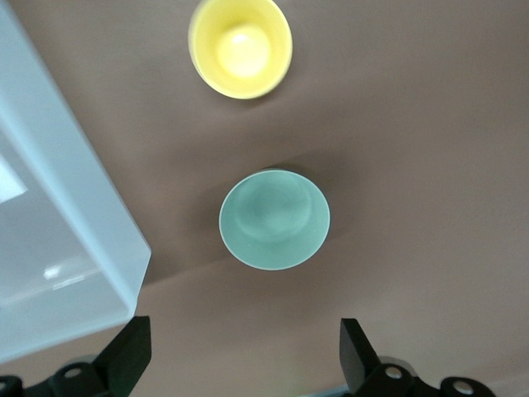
For the TCP to aim directly at the yellow cup at column 240, row 37, the required in-plane correction is 1.5cm left and 20.1cm up.
The lateral and vertical move bringing the gripper in line with the pale green bowl at column 274, row 219 is 1.9cm right and 2.2cm up.
